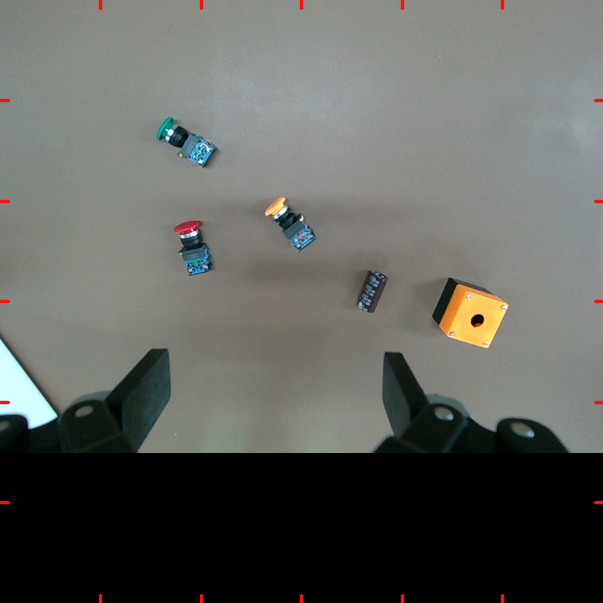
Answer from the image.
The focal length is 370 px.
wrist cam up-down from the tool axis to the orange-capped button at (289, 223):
22 millimeters up
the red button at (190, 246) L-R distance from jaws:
157 millimeters to the left
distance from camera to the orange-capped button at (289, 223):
545 millimeters
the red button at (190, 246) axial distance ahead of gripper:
390 millimeters
